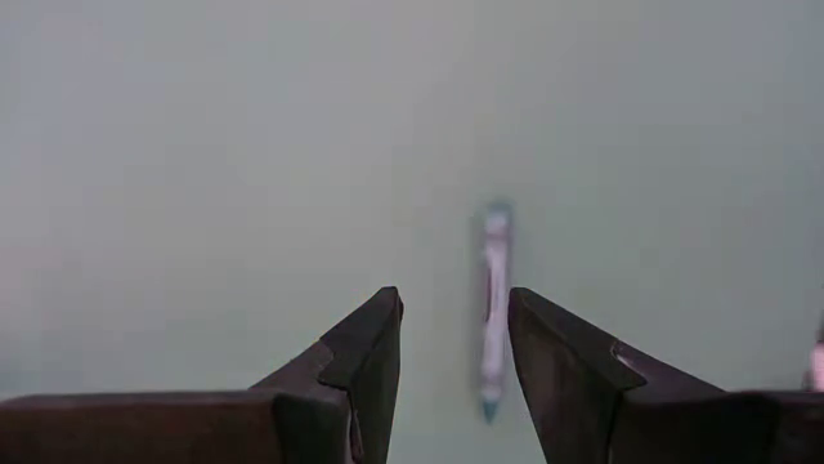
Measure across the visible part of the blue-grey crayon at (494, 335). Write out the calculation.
True size ≈ 9.9 cm
Edge pixels: (492, 419), (498, 203)
Size in pixels = √((498 - 492)² + (419 - 203)²) = 216 px
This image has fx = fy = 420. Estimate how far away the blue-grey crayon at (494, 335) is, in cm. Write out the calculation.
Distance from the camera = focal length × true size / size in pixels = 420 × 9.9 / 216 = 19.2 cm
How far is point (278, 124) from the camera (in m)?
0.188
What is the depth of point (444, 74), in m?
0.170
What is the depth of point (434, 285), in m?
0.187
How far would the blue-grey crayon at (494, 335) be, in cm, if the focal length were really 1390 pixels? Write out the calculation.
Distance from the camera = focal length × true size / size in pixels = 1390 × 9.9 / 216 = 63.7 cm
